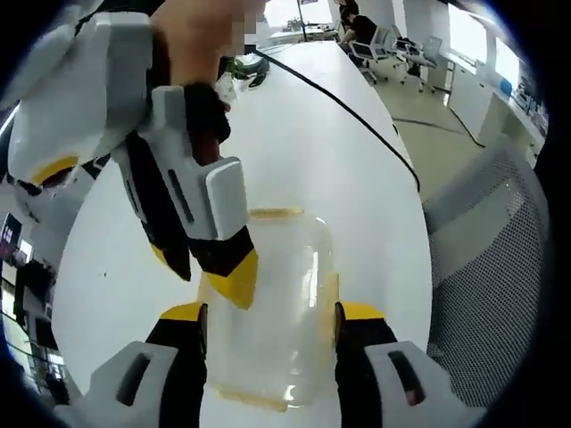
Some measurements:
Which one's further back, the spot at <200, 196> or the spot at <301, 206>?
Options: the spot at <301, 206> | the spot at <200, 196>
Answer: the spot at <301, 206>
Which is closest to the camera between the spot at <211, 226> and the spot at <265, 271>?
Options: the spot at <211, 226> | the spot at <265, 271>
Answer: the spot at <211, 226>
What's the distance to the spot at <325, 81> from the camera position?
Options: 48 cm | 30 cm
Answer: 48 cm
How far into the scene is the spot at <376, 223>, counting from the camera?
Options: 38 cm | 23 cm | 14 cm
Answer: 23 cm
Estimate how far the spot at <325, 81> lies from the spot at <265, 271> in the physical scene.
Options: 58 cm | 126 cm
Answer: 58 cm
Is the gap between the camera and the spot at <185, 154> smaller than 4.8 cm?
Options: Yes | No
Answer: No
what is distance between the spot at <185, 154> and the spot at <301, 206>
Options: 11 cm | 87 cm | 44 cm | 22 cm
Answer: 22 cm
